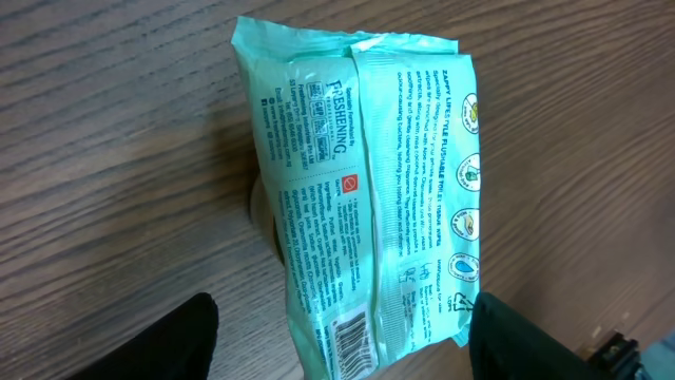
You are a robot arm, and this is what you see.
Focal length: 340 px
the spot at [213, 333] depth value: 95 millimetres
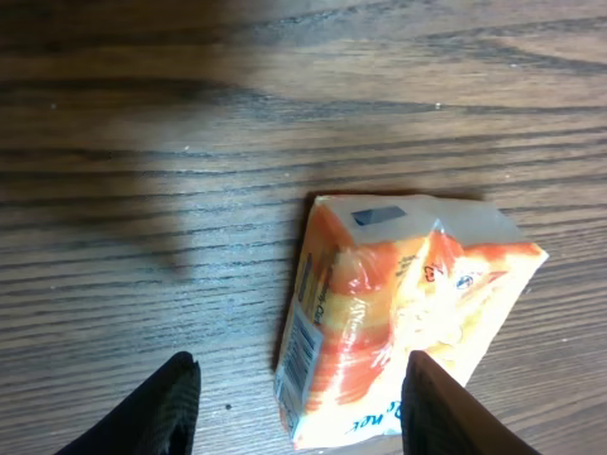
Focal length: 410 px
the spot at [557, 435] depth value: 226 millimetres
